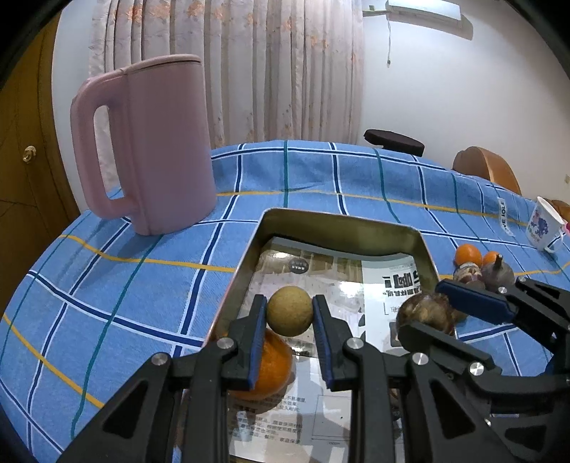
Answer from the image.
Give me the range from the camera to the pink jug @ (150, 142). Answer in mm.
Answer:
around 182 millimeters
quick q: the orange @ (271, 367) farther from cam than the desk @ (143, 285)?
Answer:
no
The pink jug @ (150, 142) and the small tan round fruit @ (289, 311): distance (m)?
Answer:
around 0.219 meters
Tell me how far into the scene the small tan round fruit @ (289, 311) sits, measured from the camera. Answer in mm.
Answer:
around 105 millimeters
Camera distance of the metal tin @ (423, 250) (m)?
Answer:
around 0.165 meters
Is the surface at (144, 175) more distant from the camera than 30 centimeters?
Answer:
no
